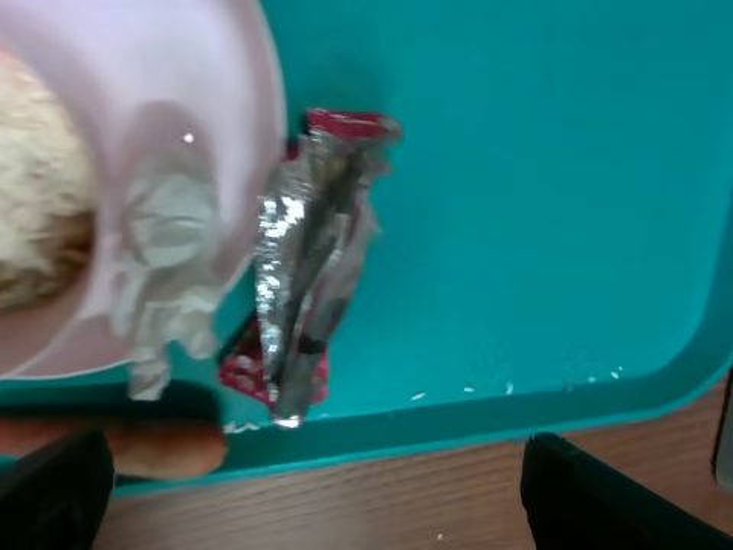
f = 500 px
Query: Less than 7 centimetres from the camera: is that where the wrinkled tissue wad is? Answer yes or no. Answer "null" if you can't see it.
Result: no
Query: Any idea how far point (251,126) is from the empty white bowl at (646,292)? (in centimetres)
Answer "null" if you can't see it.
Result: null
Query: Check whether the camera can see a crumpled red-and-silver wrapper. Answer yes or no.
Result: yes
